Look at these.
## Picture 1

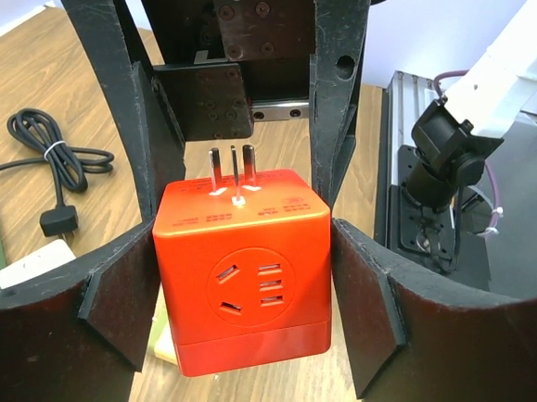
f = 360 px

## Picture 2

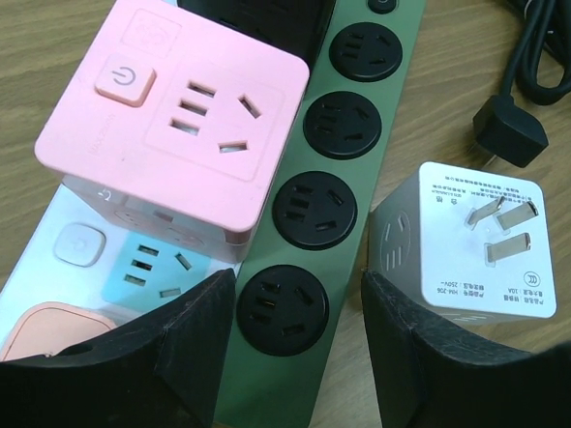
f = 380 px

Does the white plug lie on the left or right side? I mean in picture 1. left
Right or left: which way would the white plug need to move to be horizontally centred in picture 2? left
